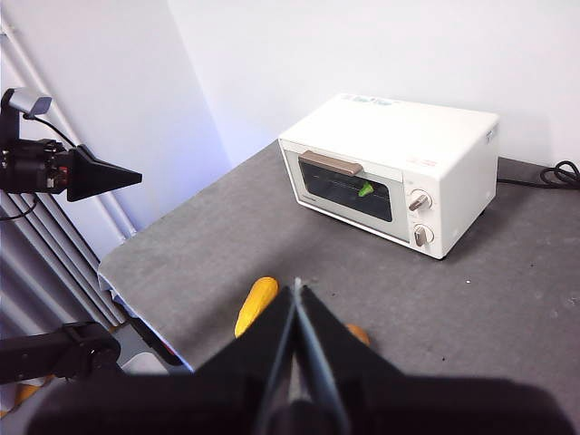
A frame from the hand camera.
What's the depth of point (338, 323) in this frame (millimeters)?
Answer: 100 millimeters
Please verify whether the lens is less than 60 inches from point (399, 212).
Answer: yes
